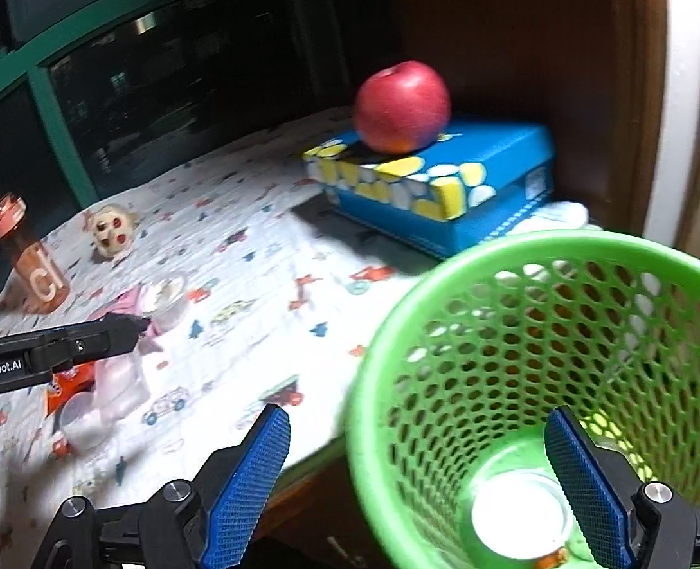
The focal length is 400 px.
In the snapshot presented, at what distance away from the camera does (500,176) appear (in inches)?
11.90

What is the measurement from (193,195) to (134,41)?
0.387 metres

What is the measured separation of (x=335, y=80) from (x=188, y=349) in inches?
29.92

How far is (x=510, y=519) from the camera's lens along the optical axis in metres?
0.287

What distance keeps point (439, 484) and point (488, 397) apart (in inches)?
3.65

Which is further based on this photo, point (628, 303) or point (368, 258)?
point (368, 258)

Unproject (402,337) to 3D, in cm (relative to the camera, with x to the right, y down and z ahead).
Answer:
(3.0, 3.1, 22.8)

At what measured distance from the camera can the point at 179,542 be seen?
6.0cm

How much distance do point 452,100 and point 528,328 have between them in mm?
291

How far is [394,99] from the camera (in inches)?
12.08

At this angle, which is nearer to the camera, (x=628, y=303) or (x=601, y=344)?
(x=628, y=303)

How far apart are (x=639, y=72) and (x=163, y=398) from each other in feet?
1.645

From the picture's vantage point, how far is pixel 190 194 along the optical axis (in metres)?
0.723

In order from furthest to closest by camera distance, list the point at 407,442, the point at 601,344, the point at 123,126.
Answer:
the point at 123,126, the point at 601,344, the point at 407,442

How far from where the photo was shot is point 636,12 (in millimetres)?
198

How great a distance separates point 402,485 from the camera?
18.1cm

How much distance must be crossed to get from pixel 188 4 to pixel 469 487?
0.982 meters

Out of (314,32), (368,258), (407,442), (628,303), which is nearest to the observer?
(407,442)

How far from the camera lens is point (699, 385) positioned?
0.203 metres

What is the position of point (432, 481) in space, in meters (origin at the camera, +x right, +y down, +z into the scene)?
(0.056, 0.143, 0.258)

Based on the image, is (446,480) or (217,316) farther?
(217,316)

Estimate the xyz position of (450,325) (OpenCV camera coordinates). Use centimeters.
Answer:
(6.7, 2.8, 26.1)

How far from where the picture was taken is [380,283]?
345 mm
